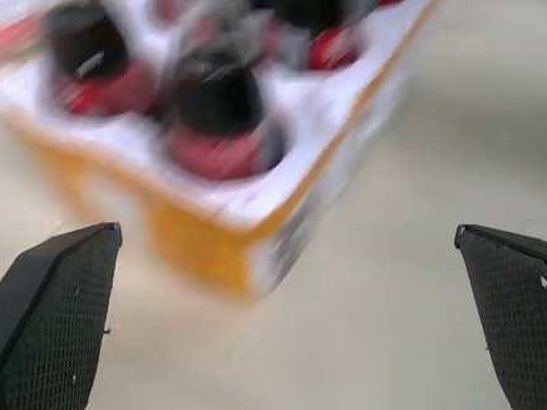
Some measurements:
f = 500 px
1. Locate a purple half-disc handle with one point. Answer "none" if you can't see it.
none
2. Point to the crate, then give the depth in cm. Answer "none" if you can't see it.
257,218, 21.2cm
